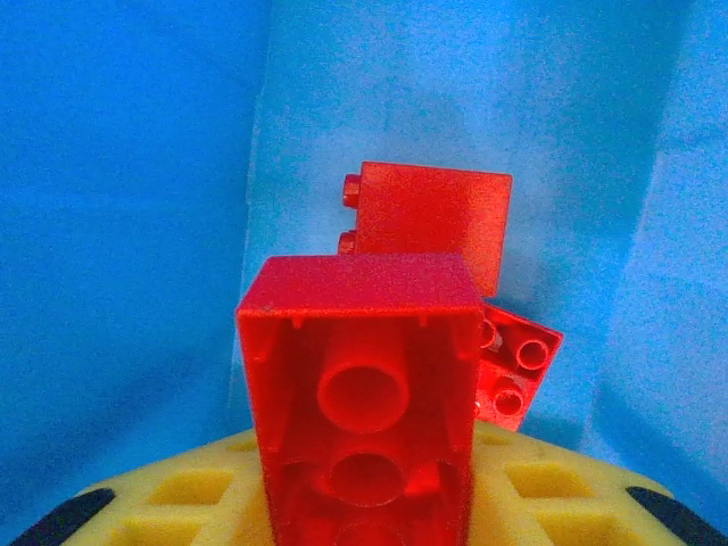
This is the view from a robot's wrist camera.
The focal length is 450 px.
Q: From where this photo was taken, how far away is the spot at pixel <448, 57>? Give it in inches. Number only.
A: 5.4
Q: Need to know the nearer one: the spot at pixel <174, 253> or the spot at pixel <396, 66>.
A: spot at pixel <174, 253>
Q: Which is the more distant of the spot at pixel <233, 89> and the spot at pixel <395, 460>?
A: spot at pixel <233, 89>
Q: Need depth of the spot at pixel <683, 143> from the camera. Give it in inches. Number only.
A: 4.9
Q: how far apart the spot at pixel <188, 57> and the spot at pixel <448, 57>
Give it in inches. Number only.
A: 3.1
